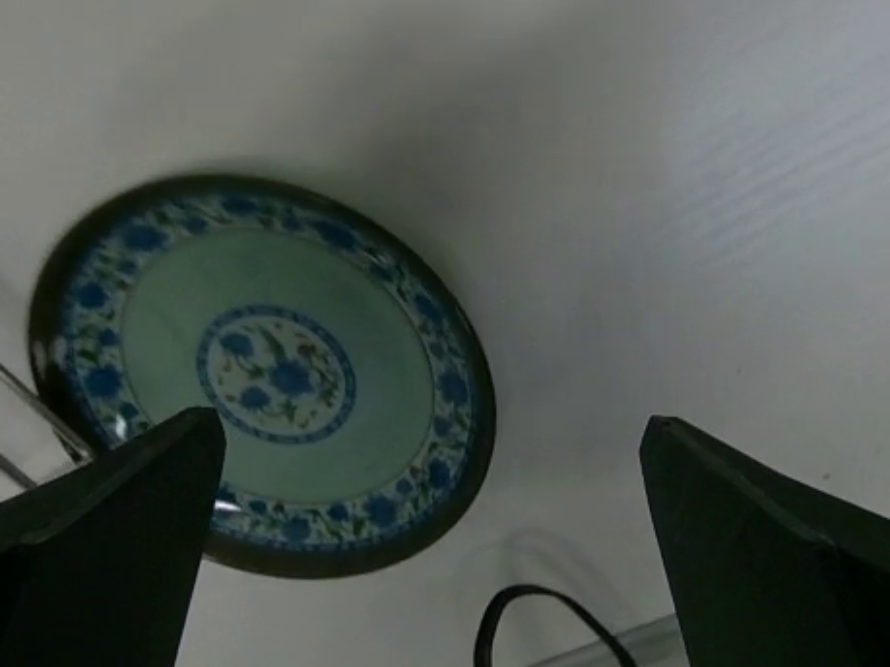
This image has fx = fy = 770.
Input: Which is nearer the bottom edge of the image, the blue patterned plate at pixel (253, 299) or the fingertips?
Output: The fingertips.
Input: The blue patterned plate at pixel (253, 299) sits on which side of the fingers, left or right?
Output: Left.
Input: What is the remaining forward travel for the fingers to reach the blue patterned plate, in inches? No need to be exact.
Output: 3 inches.
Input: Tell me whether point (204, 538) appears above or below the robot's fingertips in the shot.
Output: Below.
